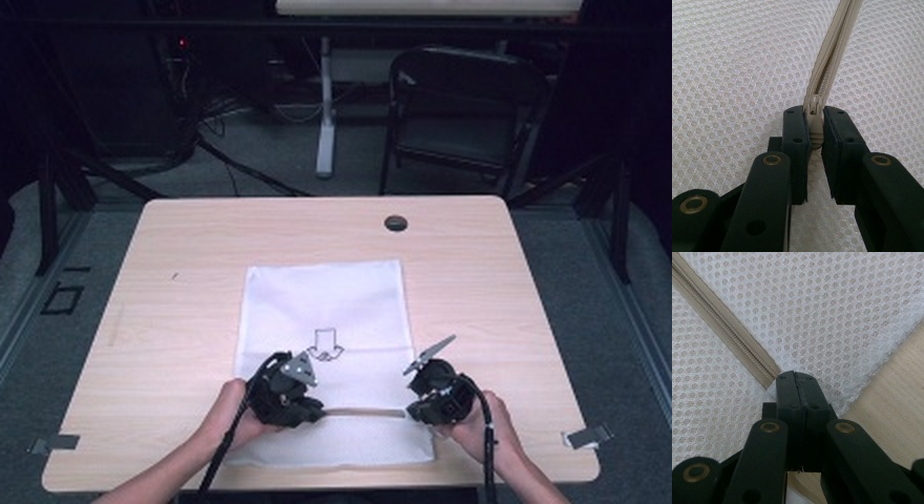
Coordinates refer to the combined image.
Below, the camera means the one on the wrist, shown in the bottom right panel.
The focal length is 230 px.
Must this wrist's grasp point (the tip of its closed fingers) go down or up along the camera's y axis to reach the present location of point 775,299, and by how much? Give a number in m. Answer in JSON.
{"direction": "up", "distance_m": 0.047}

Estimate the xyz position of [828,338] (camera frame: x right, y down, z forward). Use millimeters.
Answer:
(13, -17, 102)

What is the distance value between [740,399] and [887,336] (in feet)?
0.248

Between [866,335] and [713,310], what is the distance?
79 mm

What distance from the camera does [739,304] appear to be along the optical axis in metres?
0.116

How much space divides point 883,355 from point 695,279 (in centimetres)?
10.5

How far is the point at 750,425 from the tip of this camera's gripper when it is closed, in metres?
0.027

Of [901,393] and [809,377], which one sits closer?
[809,377]

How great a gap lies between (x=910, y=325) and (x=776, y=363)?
0.067m

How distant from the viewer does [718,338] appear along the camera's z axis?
0.116m

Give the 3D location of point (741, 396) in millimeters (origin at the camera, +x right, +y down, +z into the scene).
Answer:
(-26, 8, 103)

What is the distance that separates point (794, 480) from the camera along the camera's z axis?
0.106 metres

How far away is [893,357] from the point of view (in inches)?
4.50

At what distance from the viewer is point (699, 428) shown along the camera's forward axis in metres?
0.110

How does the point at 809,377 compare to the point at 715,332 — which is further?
the point at 715,332

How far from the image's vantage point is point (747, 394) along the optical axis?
0.331 ft

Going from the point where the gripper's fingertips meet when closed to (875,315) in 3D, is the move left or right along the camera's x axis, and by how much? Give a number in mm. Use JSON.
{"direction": "right", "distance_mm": 36}

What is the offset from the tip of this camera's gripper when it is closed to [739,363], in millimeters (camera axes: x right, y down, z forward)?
(-27, -14, 1)

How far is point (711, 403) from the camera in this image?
0.369 feet

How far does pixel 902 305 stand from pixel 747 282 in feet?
0.249

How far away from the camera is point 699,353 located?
0.376 feet

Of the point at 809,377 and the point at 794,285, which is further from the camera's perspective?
the point at 794,285

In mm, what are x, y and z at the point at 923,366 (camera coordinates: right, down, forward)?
(59, -6, 114)

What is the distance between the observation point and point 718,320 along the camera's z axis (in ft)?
0.385
